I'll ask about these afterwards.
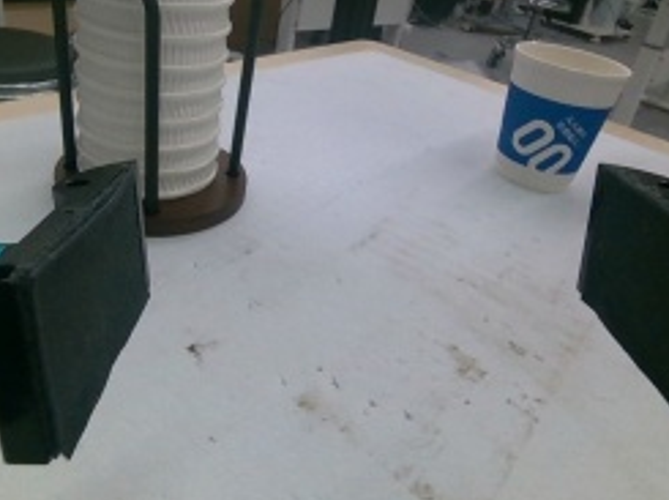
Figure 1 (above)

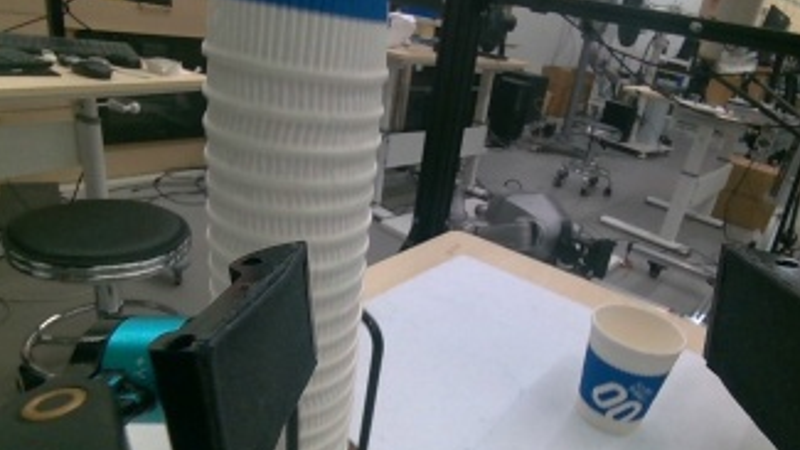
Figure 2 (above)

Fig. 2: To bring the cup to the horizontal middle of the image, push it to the left.
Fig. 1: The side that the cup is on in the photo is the right.
